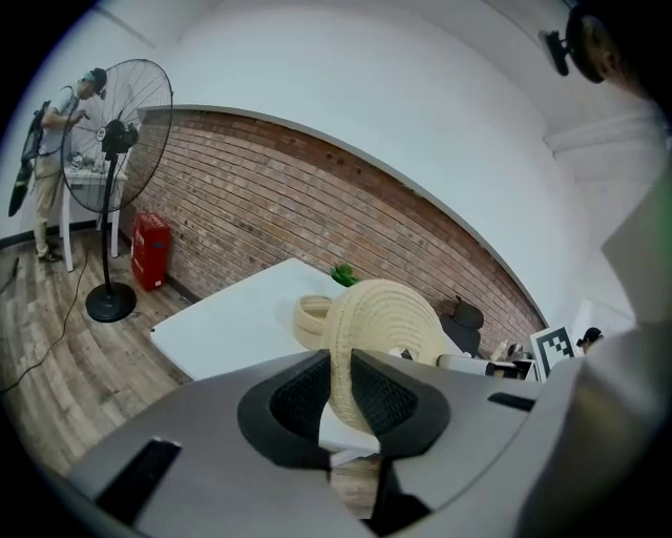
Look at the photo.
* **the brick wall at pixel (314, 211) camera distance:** 883 mm.
